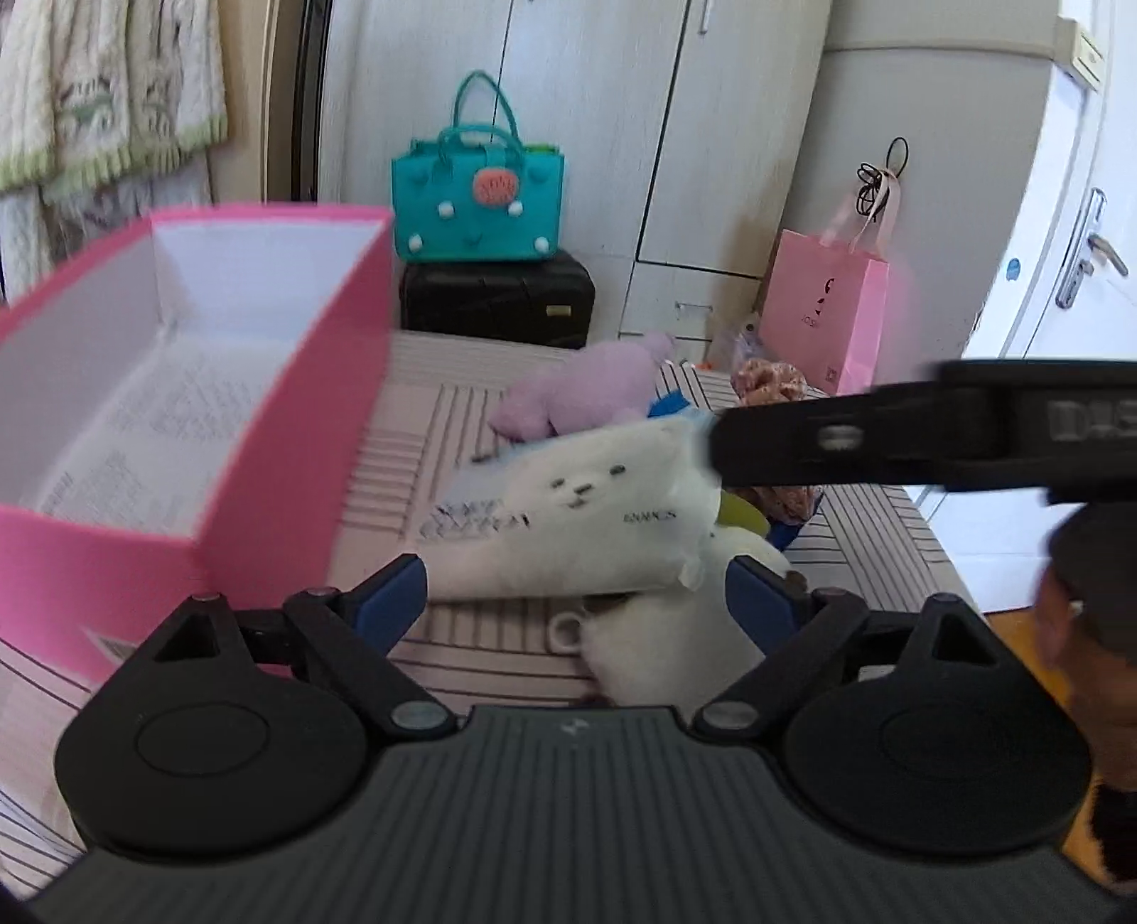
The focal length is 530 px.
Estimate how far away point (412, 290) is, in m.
0.87
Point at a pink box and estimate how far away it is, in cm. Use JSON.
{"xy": [192, 399], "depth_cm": 28.4}
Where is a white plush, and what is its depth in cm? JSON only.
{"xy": [661, 640], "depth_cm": 16.3}
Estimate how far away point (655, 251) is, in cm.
113.9
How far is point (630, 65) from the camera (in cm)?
86.8
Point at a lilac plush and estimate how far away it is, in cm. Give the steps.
Position in the image: (590, 391)
Edges: (497, 406), (658, 372)
Size in the image = sqrt((658 - 497)**2 + (406 - 372)**2) = 165 px
Actual size ~ 9.7 cm
Distance = focal length * actual size / size in the image = 530 * 9.7 / 165 = 31.2 cm
